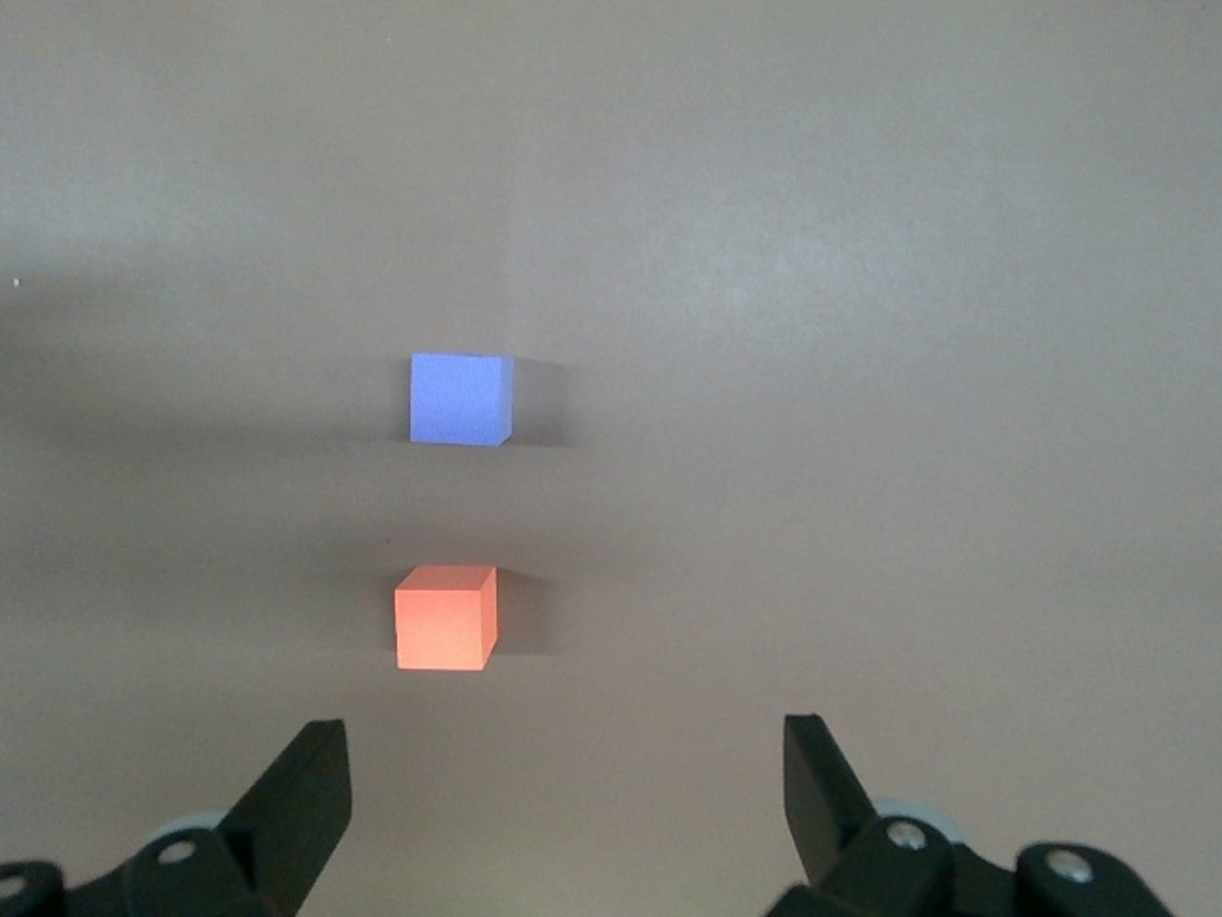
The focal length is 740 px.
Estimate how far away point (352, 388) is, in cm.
55.4
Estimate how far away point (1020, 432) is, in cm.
54.9
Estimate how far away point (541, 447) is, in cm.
56.0
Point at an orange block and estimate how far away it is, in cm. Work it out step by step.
Pixel: (443, 602)
Edge pixels: (446, 566), (446, 669)
Size in the image = 669 - 566 = 103 px
Physical size ≈ 7.6 cm
Distance = focal length × physical size / size in the image = 740 × 7.6 / 103 = 54.6 cm
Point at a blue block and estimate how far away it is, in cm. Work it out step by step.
Pixel: (461, 390)
Edge pixels: (459, 443), (462, 355)
Size in the image = √((462 - 459)² + (443 - 355)²) = 88 px
Physical size ≈ 5.9 cm
Distance = focal length × physical size / size in the image = 740 × 5.9 / 88 = 49.6 cm
